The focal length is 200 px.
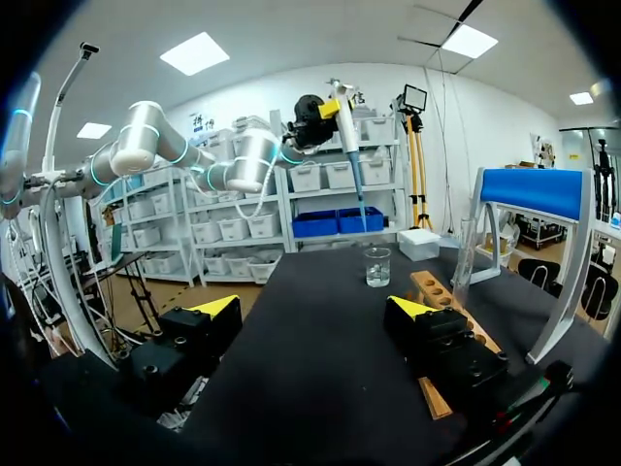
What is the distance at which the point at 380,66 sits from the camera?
1.99 metres

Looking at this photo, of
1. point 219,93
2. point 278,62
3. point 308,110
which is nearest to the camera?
point 308,110

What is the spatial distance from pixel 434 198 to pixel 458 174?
0.55 m

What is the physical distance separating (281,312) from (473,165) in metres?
3.07

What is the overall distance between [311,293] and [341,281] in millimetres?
90

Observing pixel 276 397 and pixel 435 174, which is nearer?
pixel 276 397

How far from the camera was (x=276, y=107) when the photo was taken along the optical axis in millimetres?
2223

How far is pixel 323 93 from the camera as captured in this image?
2148mm

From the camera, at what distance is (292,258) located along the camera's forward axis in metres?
0.74

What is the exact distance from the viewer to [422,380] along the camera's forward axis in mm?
176

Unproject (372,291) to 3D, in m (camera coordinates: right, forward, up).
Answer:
(0.134, 0.448, -0.152)

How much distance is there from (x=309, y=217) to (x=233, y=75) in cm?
214.2

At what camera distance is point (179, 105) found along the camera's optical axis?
226.5 centimetres

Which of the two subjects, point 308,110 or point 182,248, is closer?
point 308,110

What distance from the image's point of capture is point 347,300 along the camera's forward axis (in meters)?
0.43

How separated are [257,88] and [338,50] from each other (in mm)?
1148

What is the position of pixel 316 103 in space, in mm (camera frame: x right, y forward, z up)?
(5, 397, 274)

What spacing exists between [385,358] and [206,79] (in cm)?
307.1

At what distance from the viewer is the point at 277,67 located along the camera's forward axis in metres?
2.01

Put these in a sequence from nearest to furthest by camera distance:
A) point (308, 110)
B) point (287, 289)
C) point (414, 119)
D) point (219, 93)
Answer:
point (308, 110) < point (287, 289) < point (414, 119) < point (219, 93)

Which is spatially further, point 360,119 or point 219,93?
point 219,93

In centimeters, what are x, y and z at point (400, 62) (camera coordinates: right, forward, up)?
(114.8, 190.6, 220.3)

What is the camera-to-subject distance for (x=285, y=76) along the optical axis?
2.12 metres
